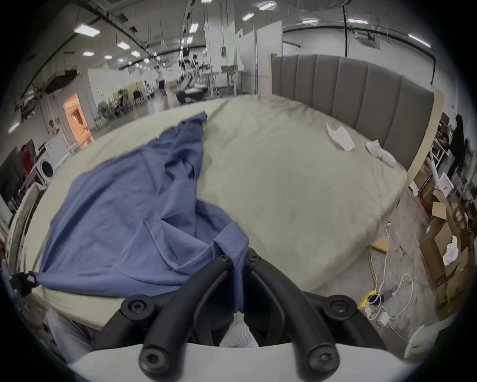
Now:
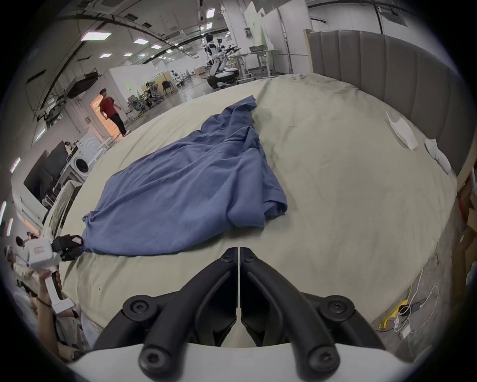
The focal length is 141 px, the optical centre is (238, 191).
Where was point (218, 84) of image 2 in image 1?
[186, 100]
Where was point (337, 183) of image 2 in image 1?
[260, 176]
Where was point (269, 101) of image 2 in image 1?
[222, 117]
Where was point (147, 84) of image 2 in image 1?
[120, 92]
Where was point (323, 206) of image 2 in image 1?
[244, 192]
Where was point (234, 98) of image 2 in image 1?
[193, 113]
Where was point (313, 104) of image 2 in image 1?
[258, 119]
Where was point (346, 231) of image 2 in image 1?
[264, 209]
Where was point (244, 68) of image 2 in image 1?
[213, 86]
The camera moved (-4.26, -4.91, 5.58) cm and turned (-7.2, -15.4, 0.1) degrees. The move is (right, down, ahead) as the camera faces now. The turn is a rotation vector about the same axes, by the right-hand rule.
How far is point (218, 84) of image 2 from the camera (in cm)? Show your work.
In image 1: (186, 100)
Lens distortion: too large to triangulate
Depth by eye ≈ 295.4 cm
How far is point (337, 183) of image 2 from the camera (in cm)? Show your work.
In image 1: (260, 176)
Lens distortion: too large to triangulate
Depth by eye ≈ 18.6 cm
